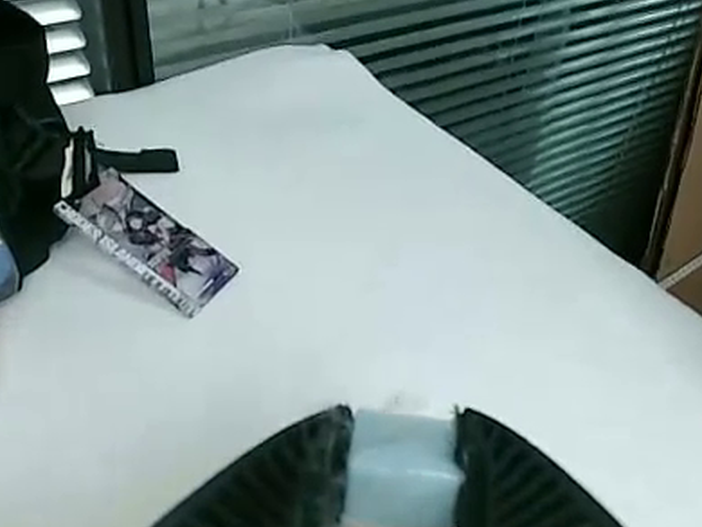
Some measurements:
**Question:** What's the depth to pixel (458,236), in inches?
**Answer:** 22.4 in

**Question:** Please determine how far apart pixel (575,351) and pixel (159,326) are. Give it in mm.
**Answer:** 250 mm

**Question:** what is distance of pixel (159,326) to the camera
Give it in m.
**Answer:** 0.480 m

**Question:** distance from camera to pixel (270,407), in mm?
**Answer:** 444 mm

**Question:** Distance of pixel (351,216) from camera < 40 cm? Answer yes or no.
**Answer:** no

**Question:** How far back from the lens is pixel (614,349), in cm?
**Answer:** 50.0 cm

